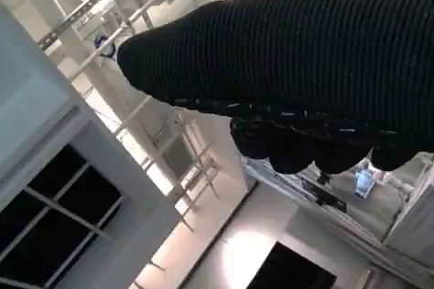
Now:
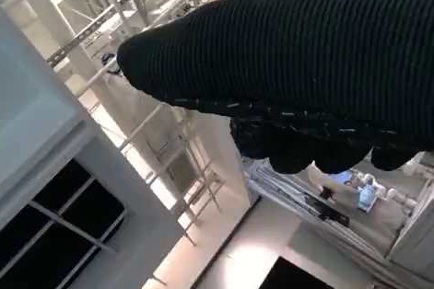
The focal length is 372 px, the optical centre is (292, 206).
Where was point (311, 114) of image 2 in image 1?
on the gripper
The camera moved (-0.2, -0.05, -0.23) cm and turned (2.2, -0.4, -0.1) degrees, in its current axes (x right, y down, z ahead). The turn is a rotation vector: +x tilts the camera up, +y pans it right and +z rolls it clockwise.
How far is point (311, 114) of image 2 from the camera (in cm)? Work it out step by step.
In image 1: it moves with the camera, so can't triangulate
Depth: about 7.2 cm
